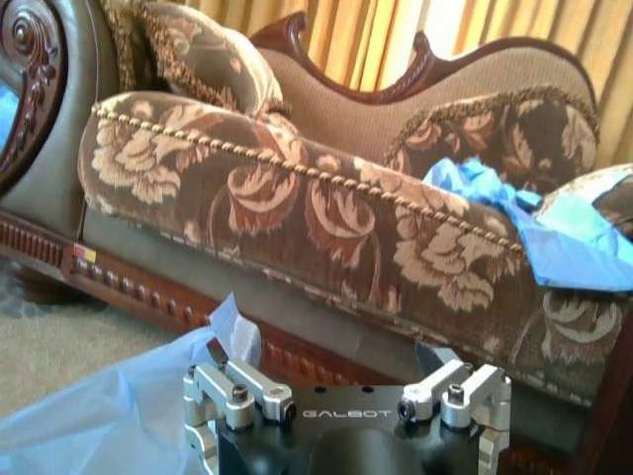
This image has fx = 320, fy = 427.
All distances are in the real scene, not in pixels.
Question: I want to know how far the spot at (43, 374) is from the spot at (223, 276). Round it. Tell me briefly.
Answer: approx 37 cm

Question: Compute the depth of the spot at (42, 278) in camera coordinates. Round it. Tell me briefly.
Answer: Maybe 79 cm.

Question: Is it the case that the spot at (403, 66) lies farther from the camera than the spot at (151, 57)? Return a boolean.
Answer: true

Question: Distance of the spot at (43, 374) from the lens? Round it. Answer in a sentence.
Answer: It's about 63 cm away.

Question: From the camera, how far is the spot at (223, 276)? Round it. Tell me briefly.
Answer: Approximately 70 cm.

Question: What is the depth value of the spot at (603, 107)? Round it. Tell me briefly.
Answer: 194 cm, roughly.

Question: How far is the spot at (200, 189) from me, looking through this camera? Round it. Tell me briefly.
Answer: Looks like 62 cm.

